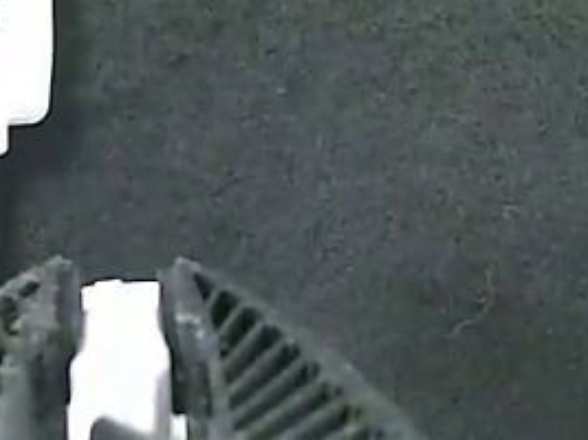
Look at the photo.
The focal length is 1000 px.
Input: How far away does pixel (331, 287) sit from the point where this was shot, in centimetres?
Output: 20.4 centimetres
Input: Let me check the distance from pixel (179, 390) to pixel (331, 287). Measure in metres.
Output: 0.089 metres
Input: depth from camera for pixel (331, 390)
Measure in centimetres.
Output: 10.8 centimetres
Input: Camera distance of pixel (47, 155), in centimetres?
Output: 20.7 centimetres
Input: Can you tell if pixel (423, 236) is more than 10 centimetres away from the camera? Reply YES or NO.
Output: YES
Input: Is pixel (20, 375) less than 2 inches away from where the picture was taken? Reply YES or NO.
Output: NO
